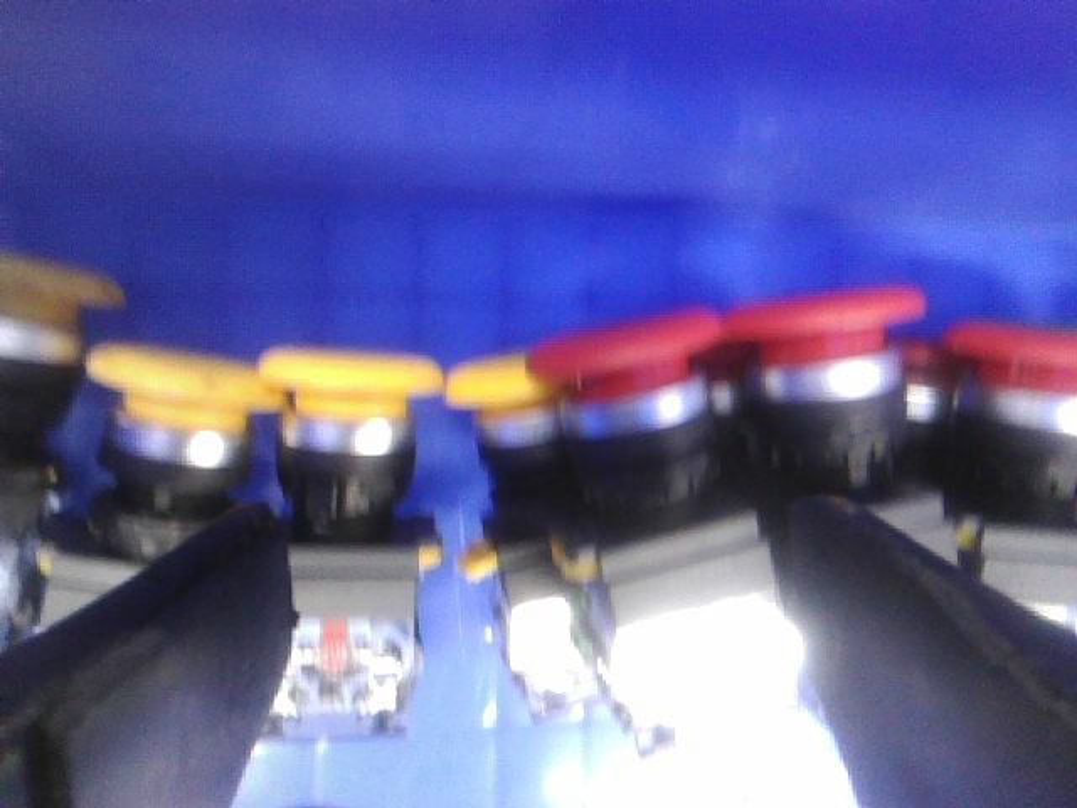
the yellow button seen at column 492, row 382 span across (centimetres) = 1.1
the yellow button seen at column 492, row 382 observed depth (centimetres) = 17.0
